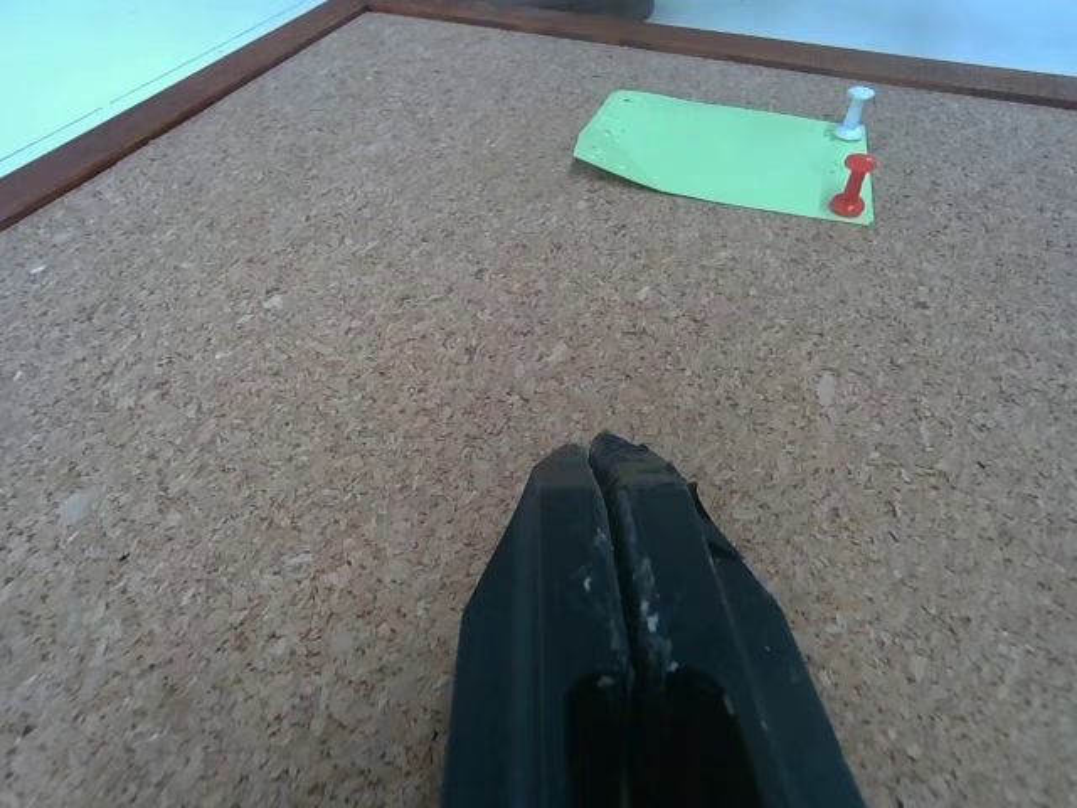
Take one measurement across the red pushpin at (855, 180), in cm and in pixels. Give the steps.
Physical size ≈ 1.4 cm
Opposite edges: (843, 216), (864, 154)
Size in the image = √((864 − 843)² + (216 − 154)²) = 65 px
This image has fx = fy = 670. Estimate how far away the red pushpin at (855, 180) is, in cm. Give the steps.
Distance from the camera = focal length × physical size / size in the image = 670 × 1.4 / 65 = 14.4 cm
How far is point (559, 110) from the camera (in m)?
0.198
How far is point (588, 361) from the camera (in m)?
0.126
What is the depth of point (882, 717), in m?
0.084
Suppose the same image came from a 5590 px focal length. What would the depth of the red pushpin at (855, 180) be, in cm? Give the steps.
Distance from the camera = focal length × physical size / size in the image = 5590 × 1.4 / 65 = 120.4 cm
